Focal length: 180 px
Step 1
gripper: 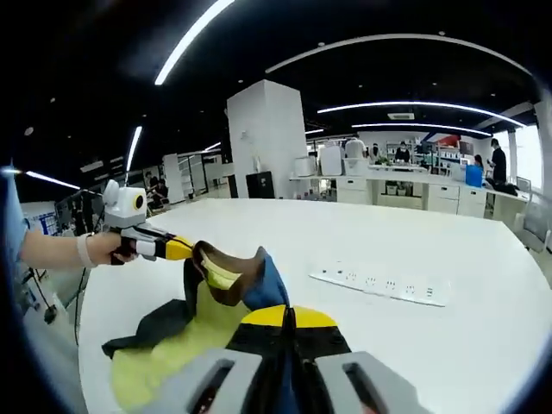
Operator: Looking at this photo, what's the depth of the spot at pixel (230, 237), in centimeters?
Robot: 64
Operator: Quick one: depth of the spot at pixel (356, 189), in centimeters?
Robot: 204
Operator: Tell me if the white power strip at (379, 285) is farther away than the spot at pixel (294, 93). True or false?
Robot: False
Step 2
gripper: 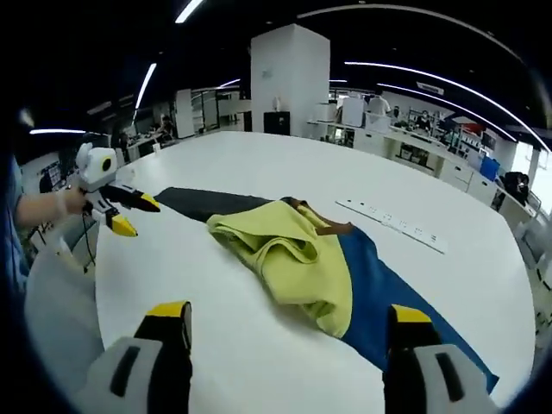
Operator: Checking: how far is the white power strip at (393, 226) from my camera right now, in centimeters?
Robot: 35
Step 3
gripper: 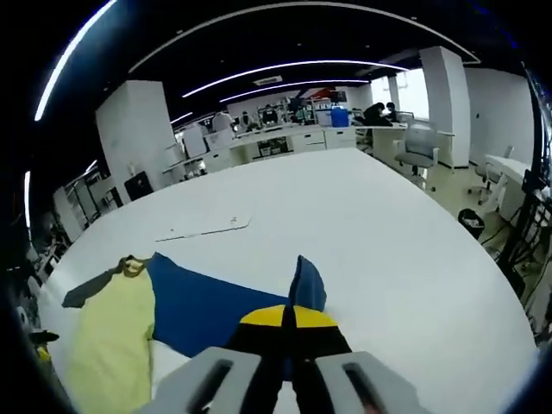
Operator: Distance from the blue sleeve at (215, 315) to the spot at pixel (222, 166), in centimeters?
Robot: 214
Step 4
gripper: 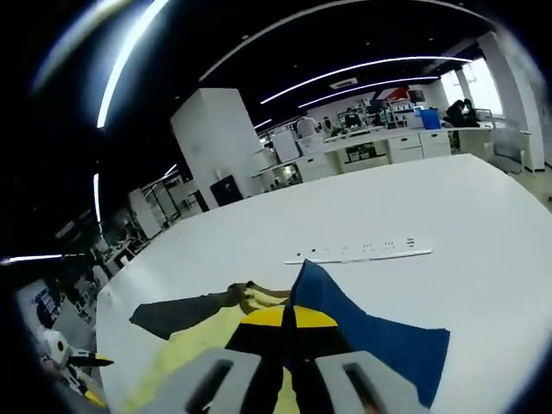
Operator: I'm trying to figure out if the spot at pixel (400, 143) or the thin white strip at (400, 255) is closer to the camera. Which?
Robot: thin white strip at (400, 255)
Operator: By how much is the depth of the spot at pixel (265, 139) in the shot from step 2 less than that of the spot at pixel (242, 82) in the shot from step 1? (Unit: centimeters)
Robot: 134
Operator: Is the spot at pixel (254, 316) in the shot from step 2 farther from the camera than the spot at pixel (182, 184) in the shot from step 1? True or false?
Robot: False
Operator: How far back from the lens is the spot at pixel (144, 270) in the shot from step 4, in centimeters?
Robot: 72
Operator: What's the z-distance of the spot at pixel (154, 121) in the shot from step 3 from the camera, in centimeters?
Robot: 203
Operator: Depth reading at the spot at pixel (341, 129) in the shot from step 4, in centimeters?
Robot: 450
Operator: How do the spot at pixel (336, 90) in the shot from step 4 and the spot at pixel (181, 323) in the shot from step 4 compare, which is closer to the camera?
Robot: spot at pixel (181, 323) in the shot from step 4
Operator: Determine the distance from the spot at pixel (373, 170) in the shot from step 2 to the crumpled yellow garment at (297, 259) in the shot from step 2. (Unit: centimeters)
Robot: 58
